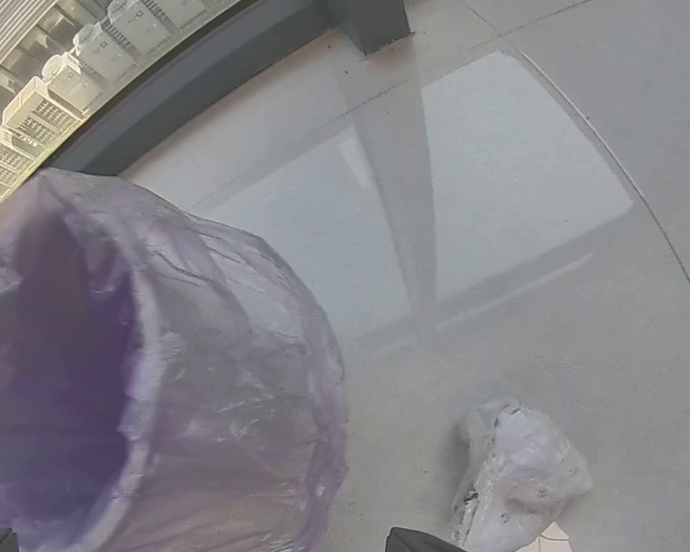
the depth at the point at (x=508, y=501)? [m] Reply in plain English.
I'd say 0.257m.
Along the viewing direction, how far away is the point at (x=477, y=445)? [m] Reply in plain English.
It's roughly 0.278m from the lens.
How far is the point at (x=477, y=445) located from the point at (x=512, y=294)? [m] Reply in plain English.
Somewhere around 0.130m.
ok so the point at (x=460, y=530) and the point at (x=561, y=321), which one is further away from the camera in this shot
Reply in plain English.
My answer is the point at (x=561, y=321).
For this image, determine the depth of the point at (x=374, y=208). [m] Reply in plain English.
It's roughly 0.397m from the lens.
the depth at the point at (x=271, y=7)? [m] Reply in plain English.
Close to 0.458m.
